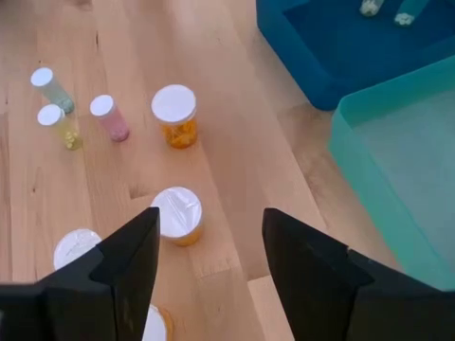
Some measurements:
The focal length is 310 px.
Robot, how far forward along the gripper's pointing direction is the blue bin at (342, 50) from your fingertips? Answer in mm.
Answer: 325 millimeters in the pointing direction.
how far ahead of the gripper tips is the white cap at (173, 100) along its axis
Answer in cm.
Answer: About 22.1 centimeters, forward only.
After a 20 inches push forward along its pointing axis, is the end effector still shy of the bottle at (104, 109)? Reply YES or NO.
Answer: NO.
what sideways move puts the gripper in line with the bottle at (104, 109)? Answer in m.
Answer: Approximately 0.095 meters to the left.
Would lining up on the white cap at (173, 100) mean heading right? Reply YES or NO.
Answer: NO.
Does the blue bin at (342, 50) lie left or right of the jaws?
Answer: I'd say right.
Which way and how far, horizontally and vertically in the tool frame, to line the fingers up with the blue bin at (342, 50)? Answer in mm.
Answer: You'd move 189 millimeters to the right and 62 millimeters up.
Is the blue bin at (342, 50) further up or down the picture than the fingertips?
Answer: In the picture, the blue bin at (342, 50) appears further up.
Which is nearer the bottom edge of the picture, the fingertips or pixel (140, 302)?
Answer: Pixel (140, 302) is nearer the bottom of the picture than the fingertips.
